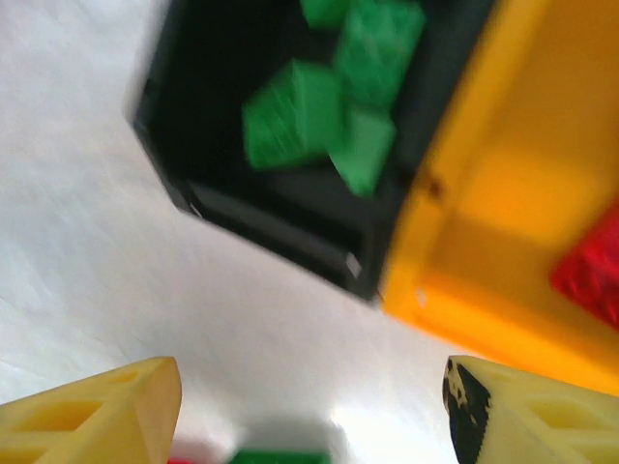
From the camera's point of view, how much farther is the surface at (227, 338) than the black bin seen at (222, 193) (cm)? 5.4 cm
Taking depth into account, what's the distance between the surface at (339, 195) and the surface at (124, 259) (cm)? 16.1 cm
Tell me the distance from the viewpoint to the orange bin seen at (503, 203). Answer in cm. 17.6 cm
